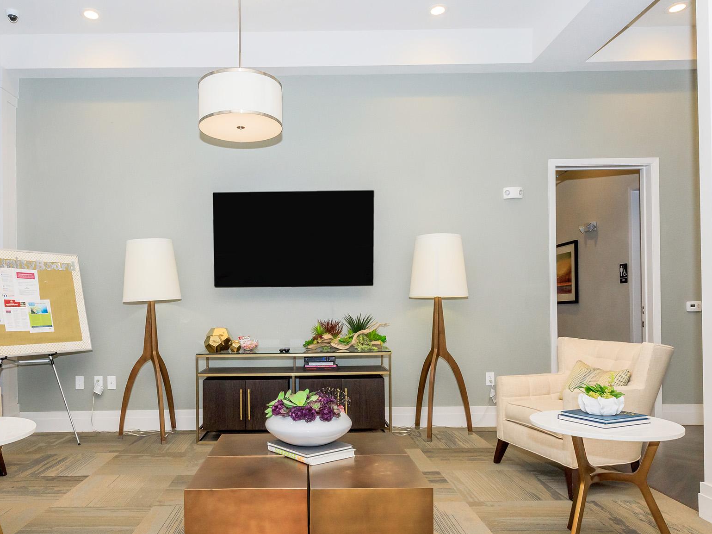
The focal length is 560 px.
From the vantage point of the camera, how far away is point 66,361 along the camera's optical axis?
14.5 feet

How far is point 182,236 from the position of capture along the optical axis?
4600 millimetres

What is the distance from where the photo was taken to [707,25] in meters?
2.90

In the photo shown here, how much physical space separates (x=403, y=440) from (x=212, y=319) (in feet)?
5.93

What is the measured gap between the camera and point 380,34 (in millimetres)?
4623

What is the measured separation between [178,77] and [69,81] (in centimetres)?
93

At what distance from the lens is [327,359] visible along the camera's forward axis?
4306 millimetres

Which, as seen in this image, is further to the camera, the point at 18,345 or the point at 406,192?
the point at 406,192

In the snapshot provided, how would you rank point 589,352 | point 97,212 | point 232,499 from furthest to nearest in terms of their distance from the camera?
point 97,212
point 589,352
point 232,499

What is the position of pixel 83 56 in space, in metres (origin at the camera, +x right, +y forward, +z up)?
(-2.19, 4.35, 1.69)

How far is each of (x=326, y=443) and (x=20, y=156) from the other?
3912mm

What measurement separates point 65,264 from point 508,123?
3.81 meters

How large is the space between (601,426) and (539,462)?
5.43ft

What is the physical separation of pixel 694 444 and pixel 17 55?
5.91 metres

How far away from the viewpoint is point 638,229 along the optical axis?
5.37 meters

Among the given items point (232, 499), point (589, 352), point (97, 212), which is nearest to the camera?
point (232, 499)

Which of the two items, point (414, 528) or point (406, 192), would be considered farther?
point (406, 192)

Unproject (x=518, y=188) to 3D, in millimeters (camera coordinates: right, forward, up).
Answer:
(1333, 4909, 652)

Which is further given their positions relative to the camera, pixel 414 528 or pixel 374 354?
pixel 374 354

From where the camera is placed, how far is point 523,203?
4.92 meters

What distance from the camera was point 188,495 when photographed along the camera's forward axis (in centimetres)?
174

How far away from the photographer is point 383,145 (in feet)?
15.8

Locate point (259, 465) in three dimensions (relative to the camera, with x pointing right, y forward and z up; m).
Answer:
(-0.36, 2.03, -0.74)
